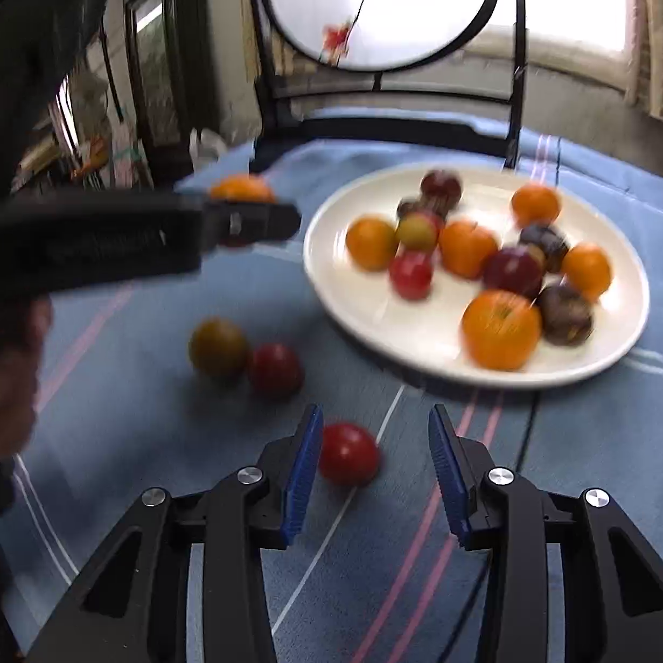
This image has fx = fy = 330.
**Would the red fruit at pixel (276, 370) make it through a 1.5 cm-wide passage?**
Nope.

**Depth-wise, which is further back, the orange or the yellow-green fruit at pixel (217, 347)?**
yellow-green fruit

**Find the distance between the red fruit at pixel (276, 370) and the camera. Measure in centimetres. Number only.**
17.0

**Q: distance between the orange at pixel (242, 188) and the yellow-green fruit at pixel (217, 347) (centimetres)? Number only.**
9.3

